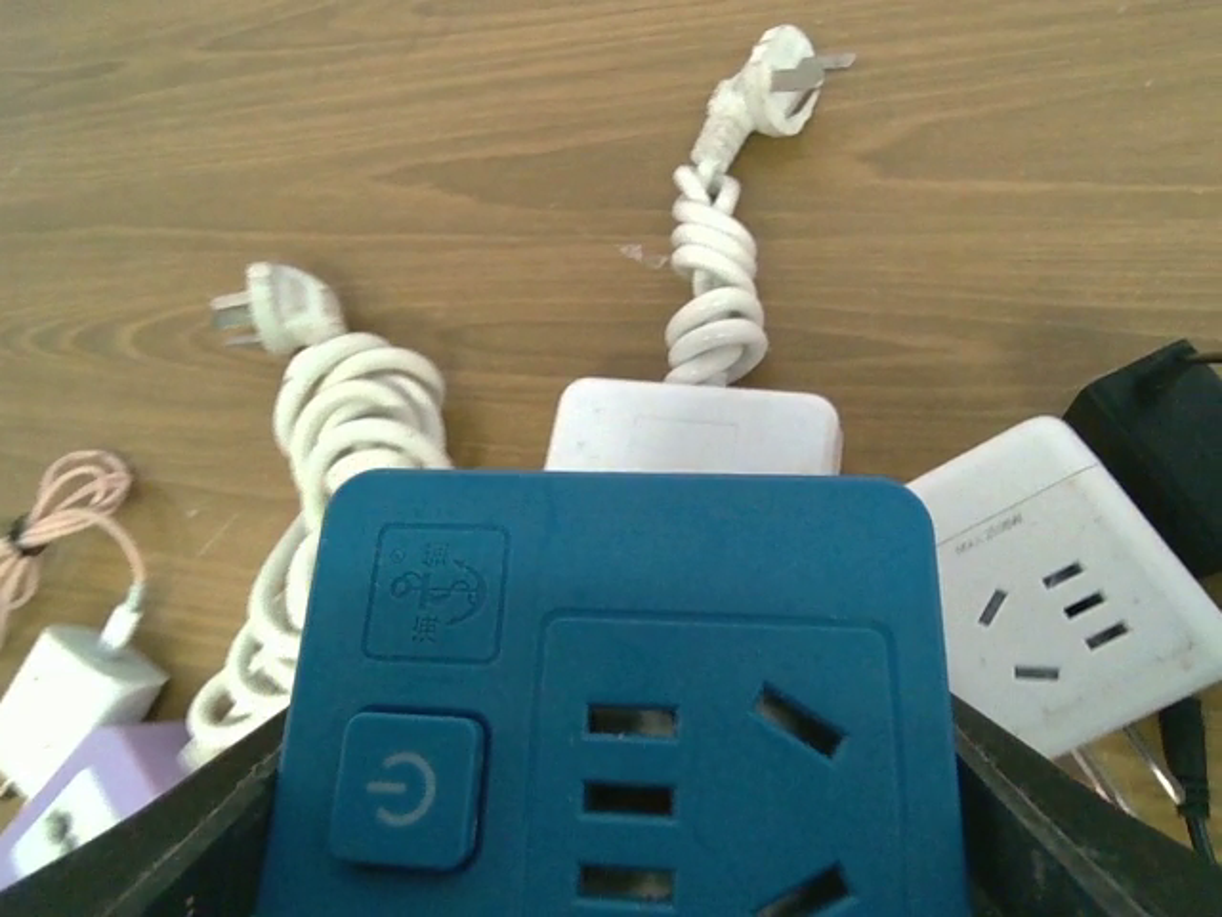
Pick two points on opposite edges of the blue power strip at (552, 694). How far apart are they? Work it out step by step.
True size ≈ 5.9 cm
Opposite edges: (294, 694), (948, 694)
Size in pixels = 948 − 294 = 654 px
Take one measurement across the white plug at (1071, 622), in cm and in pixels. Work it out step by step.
True size ≈ 5.6 cm
Opposite edges: (983, 445), (1122, 724)
Size in pixels = √((1122 − 983)² + (724 − 445)²) = 312 px
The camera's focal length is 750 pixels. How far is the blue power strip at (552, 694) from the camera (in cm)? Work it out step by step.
Distance from the camera = focal length × true size ÷ size in pixels = 750 × 5.9 ÷ 654 = 6.8 cm
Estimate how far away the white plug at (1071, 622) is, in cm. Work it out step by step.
Distance from the camera = focal length × true size ÷ size in pixels = 750 × 5.6 ÷ 312 = 13.5 cm
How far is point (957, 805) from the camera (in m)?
0.064
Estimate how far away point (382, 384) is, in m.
0.232
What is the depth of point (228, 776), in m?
0.070
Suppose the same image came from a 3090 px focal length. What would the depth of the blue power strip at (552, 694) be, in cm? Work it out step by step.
Distance from the camera = focal length × true size ÷ size in pixels = 3090 × 5.9 ÷ 654 = 27.9 cm
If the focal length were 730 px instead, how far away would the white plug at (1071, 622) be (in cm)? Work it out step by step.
Distance from the camera = focal length × true size ÷ size in pixels = 730 × 5.6 ÷ 312 = 13.1 cm
